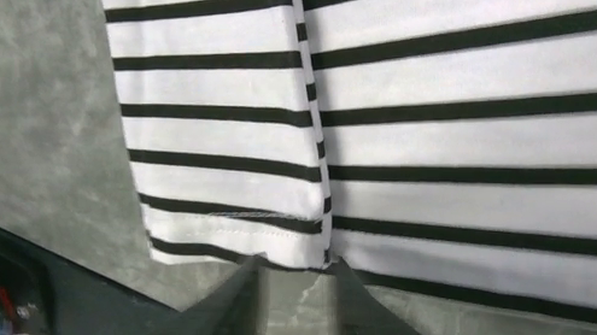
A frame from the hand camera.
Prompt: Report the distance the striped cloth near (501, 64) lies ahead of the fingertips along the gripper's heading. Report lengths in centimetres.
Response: Something like 2.7 centimetres.

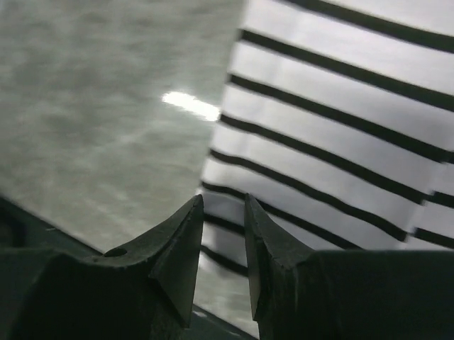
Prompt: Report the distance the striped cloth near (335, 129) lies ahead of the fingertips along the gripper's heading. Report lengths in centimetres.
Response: Something like 1.3 centimetres.

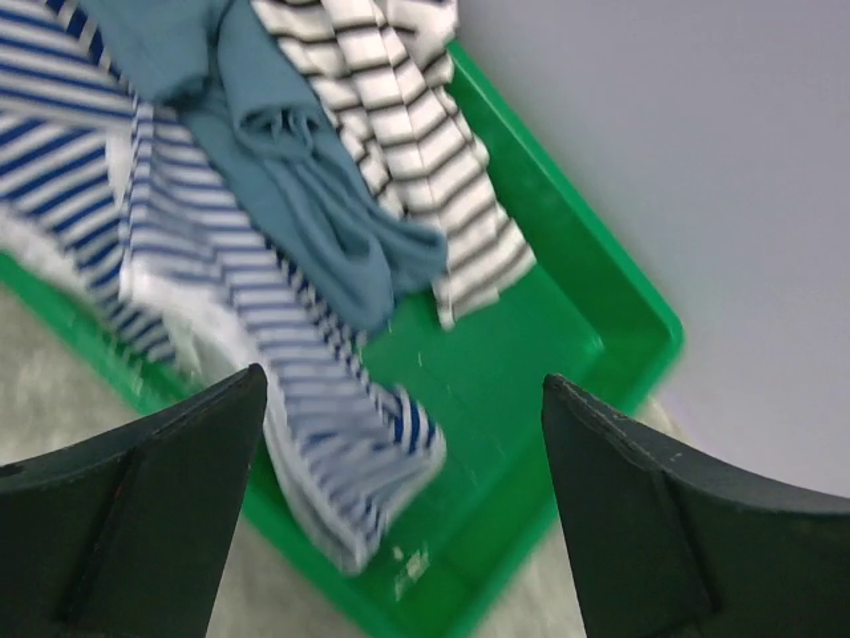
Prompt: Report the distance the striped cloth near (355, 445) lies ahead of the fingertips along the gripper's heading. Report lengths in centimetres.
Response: Something like 4.1 centimetres.

